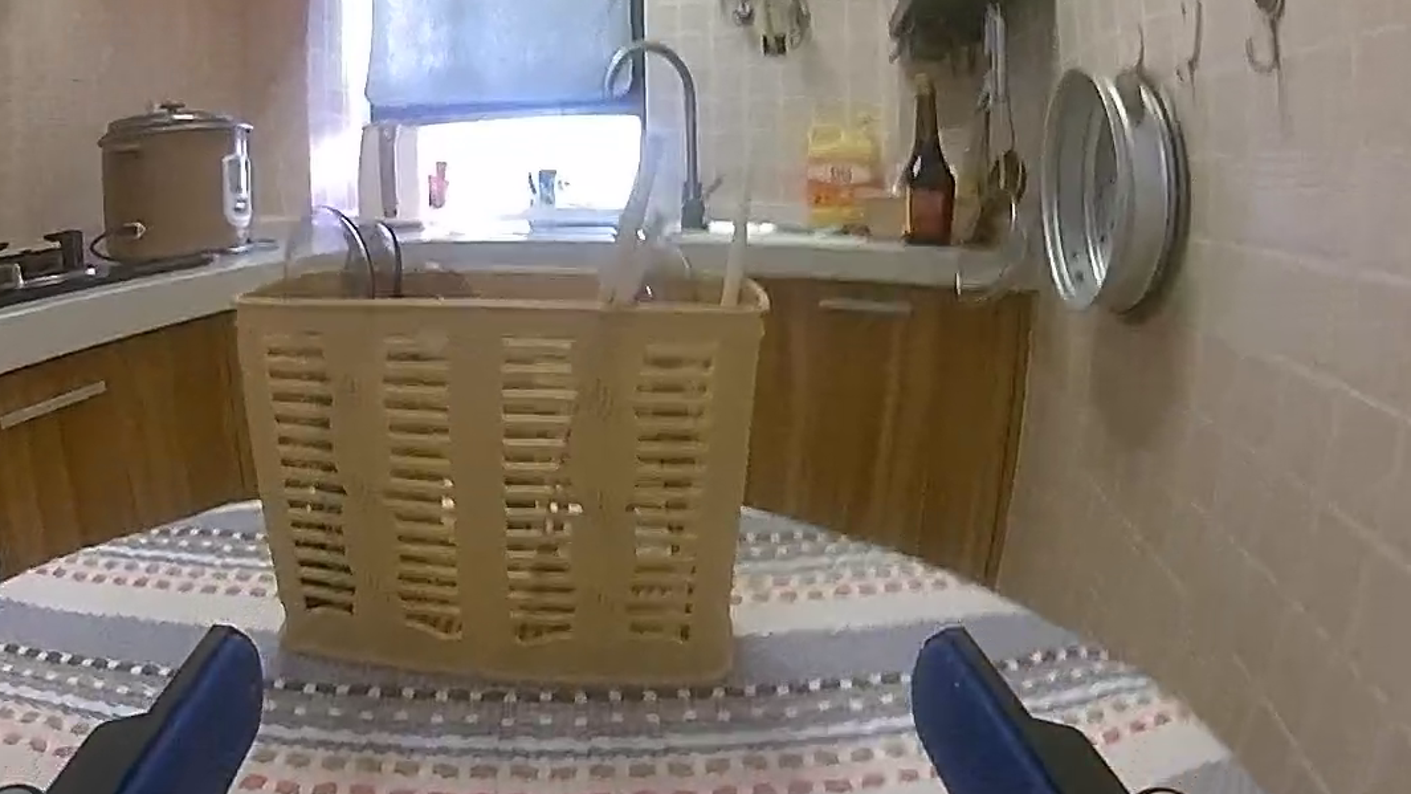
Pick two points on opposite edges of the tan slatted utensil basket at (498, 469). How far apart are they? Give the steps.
Real span ≈ 15.9 cm
Edge pixels: (484, 675), (503, 271)
Span in the image = √((503 − 484)² + (675 − 271)²) = 404 px
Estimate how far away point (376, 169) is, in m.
1.60
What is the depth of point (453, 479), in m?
0.27
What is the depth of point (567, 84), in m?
1.74
